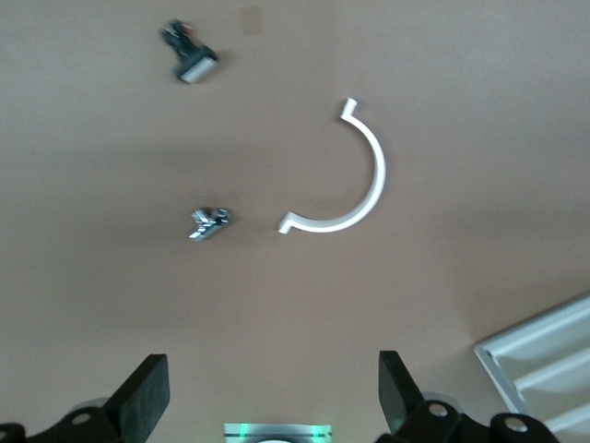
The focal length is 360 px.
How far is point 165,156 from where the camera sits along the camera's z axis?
474 mm

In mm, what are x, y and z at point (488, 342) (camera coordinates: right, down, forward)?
(292, 180, 545)

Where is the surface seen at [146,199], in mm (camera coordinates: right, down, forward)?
(-211, -36, 495)

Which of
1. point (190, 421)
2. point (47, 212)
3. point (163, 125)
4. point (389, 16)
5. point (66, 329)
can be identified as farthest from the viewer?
point (190, 421)

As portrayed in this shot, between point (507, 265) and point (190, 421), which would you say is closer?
point (507, 265)

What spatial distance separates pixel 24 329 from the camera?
576 mm

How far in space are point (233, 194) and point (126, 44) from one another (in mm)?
221

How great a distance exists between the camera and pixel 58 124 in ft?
1.518

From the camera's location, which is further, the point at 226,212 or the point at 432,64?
the point at 226,212

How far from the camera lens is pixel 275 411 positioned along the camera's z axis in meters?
0.623

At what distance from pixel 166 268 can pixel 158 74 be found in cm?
26.8

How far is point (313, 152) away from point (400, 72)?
0.467 ft

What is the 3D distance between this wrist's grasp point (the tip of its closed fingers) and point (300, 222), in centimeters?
33.0

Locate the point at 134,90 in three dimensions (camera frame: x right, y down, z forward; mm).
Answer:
(-206, -169, 446)

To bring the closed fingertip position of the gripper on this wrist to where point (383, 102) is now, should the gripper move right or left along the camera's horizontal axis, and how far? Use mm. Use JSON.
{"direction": "right", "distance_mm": 117}

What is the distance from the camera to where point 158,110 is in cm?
45.4

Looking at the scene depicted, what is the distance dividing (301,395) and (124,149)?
47.8 centimetres

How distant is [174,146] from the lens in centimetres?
46.9

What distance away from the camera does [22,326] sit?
0.573 m

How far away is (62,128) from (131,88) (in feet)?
0.366

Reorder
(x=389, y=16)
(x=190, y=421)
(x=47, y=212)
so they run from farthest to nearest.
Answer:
(x=190, y=421)
(x=47, y=212)
(x=389, y=16)

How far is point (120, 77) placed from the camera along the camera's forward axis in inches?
17.36

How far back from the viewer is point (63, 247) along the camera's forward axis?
52.4 cm

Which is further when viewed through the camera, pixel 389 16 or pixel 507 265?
pixel 507 265

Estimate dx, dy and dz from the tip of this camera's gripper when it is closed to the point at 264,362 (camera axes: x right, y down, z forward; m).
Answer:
(-0.045, 0.162, 0.422)

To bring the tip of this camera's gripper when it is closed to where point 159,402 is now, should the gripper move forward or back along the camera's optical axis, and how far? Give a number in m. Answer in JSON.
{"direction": "back", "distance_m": 0.022}

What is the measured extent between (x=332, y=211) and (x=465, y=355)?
1.074 feet
